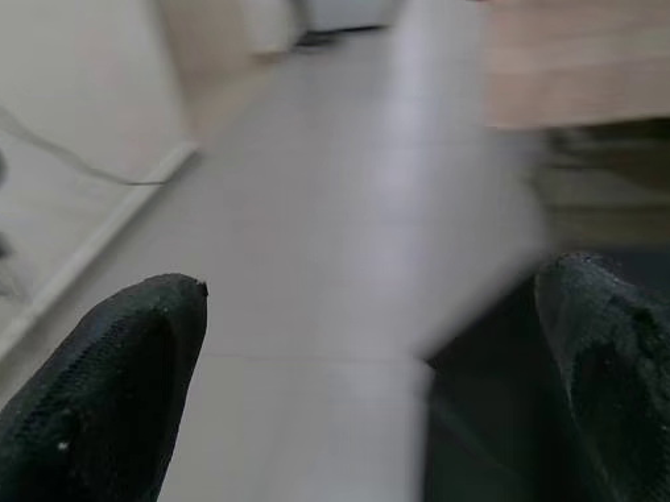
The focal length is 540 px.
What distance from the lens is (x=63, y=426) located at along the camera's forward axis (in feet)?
0.205

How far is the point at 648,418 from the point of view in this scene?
0.069 meters

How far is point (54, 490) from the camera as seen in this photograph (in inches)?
2.39

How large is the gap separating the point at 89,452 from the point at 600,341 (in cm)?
6.9

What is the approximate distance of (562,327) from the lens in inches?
3.49

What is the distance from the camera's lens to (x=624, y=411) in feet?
0.242

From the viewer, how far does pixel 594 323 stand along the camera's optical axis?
8.0 centimetres

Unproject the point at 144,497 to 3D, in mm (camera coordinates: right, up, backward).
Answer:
(-26, -34, -76)

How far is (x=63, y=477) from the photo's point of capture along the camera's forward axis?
62 mm

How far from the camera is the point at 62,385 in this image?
66mm

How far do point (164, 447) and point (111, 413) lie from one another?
0.016m

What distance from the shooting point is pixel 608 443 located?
0.078 meters

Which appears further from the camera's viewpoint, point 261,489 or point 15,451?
point 261,489

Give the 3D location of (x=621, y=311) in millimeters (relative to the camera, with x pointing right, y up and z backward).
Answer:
(40, -8, -76)

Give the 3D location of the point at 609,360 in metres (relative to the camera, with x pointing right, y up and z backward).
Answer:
(0.038, -0.015, -0.075)

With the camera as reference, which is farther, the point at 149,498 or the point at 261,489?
the point at 261,489

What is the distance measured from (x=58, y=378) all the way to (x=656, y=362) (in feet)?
0.244

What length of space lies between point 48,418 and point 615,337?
73 millimetres

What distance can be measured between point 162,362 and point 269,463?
2.857 feet

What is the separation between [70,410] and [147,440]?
0.016 metres
